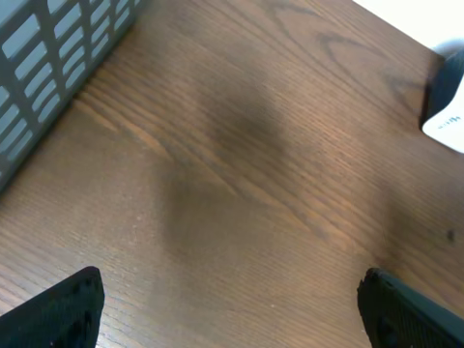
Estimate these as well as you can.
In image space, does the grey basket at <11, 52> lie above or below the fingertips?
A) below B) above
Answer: B) above
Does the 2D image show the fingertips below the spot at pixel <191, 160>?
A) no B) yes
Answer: B) yes
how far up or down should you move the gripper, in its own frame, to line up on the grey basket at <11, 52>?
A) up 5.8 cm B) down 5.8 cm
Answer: A) up 5.8 cm
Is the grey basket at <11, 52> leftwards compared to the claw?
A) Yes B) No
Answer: A) Yes
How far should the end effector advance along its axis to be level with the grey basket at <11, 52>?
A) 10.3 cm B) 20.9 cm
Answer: A) 10.3 cm
